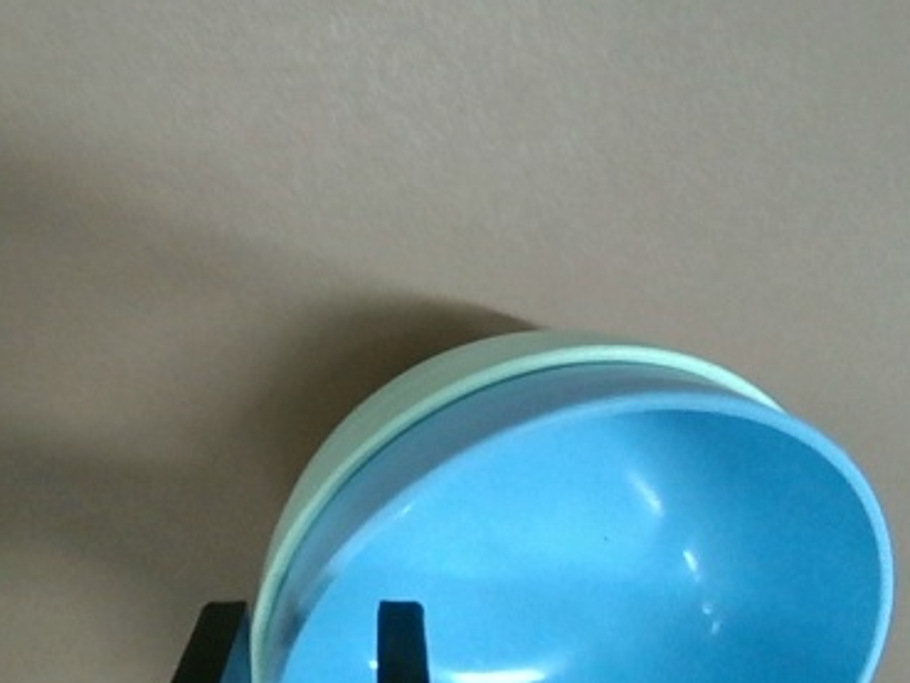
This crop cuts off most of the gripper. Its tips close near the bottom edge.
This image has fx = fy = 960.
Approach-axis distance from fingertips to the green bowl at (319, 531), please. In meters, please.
0.013 m.
